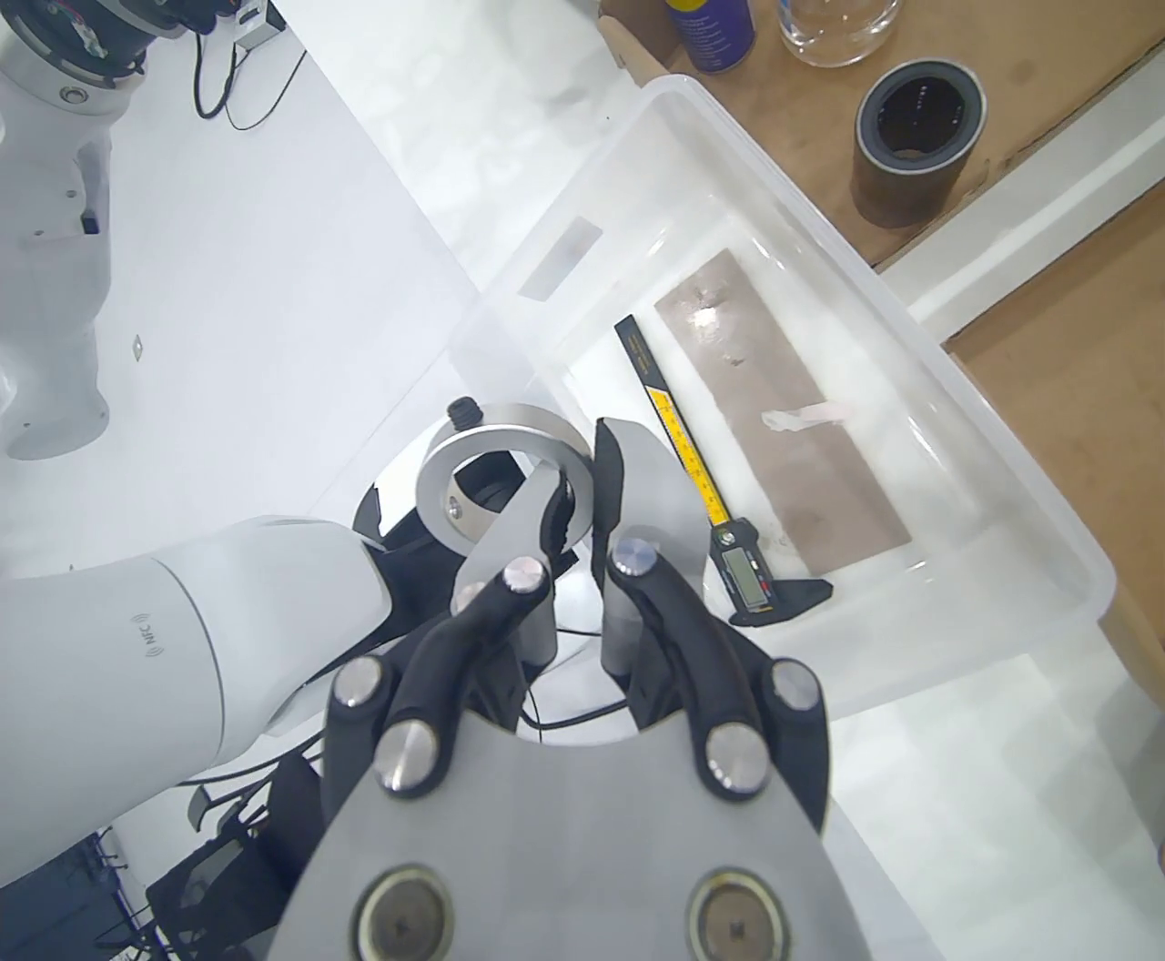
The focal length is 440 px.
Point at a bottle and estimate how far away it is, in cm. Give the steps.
Position in the image: (823, 31)
Edge pixels: (783, 33), (887, 33)
Apparent size = 887 - 783 = 104 px
Physical size ≈ 5.4 cm
Distance from the camera = focal length × physical size / apparent size = 440 × 5.4 / 104 = 22.8 cm
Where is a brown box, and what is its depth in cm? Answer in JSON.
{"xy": [993, 35], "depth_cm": 19.8}
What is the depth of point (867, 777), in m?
0.282
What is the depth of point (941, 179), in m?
0.181
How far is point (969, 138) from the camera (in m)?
0.165
